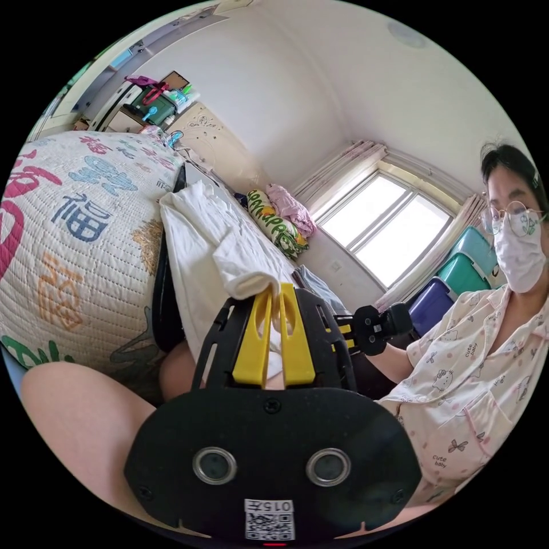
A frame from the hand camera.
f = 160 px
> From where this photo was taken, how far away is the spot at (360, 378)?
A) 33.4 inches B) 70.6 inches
A
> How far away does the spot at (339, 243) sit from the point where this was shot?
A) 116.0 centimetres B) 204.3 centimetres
B
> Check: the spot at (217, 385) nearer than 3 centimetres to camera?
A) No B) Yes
A
